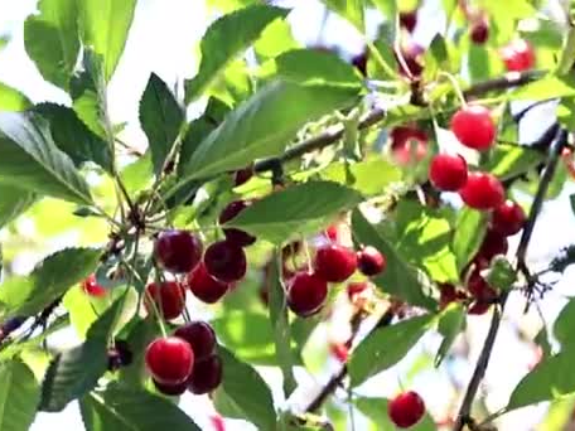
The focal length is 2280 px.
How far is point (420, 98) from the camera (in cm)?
106.3
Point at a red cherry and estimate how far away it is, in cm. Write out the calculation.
Position in the image: (169, 359)
Opposite edges: (148, 345), (189, 373)
Size in the image = sqrt((189 - 148)**2 + (373 - 345)**2) = 50 px
Actual size ~ 2.1 cm
Distance from the camera = focal length * actual size / size in the image = 2280 * 2.1 / 50 = 95.8 cm
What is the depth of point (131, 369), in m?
1.020
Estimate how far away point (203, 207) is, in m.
1.009
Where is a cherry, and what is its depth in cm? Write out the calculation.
Position in the image: (178, 251)
Opposite edges: (155, 246), (202, 255)
Size in the image = sqrt((202 - 155)**2 + (255 - 246)**2) = 48 px
Actual size ~ 2.0 cm
Distance from the camera = focal length * actual size / size in the image = 2280 * 2.0 / 48 = 95.0 cm
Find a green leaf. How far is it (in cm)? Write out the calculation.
Position in the image: (262, 126)
Opposite edges: (184, 170), (352, 91)
Size in the image = sqrt((352 - 184)**2 + (170 - 91)**2) = 186 px
Actual size ~ 7.4 cm
Distance from the camera = focal length * actual size / size in the image = 2280 * 7.4 / 186 = 90.7 cm
